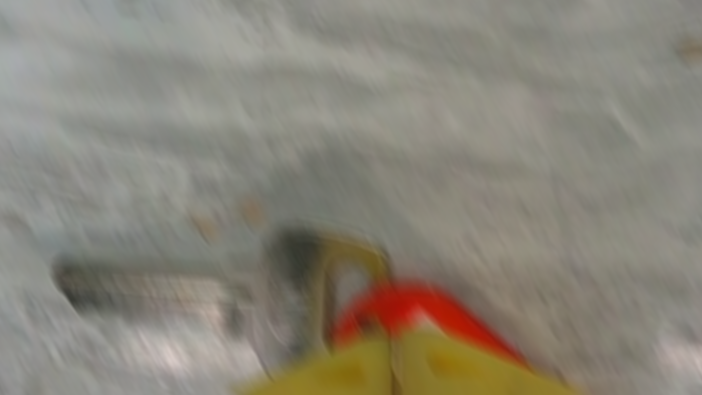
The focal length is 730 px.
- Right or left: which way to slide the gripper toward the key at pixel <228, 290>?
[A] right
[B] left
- B
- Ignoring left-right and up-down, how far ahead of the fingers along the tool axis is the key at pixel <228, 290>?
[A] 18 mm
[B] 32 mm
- A
